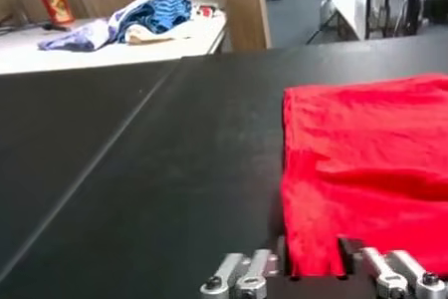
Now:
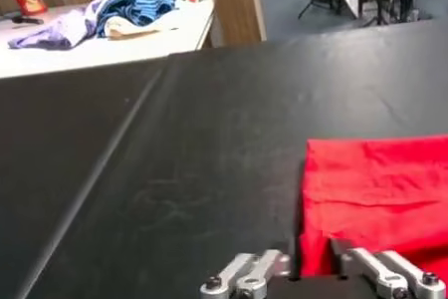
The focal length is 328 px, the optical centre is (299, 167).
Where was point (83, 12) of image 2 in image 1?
[106, 21]
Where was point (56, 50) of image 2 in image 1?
[80, 52]
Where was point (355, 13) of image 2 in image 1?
[361, 38]
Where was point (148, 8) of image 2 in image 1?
[166, 19]
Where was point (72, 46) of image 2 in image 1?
[94, 48]
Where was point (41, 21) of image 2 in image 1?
[68, 29]
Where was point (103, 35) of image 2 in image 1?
[123, 40]
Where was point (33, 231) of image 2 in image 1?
[50, 186]
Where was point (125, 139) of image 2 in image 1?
[136, 120]
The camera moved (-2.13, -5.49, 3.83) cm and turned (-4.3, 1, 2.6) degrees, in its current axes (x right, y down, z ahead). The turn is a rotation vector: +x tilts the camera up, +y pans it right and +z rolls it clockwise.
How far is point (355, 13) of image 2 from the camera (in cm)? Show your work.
Same point in image 1: (361, 38)
Lens distortion: small
Without the rotation = (361, 38) rotated by (4.3, -1, -2.6) degrees = (350, 6)
Parallax in y = 6 - 13 = -7 px, too small to triangulate
Estimated depth ≈ 298.9 cm
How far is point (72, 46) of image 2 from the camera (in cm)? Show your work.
Same point in image 1: (94, 48)
Lens distortion: small
Without the rotation = (94, 48) rotated by (4.3, -1, -2.6) degrees = (74, 28)
Parallax in y = 28 - 46 = -18 px
Pixels from centre = 28 - 167 = -139 px
Depth = (focal length · move down - pixels from centre · move ahead) / parallax = (328 · (-5.49) - (-139) · 3.83) / (-18) = (-1800.72 - (-532.37)) / (-18) = -1268.35 / (-18) = 70.5 cm
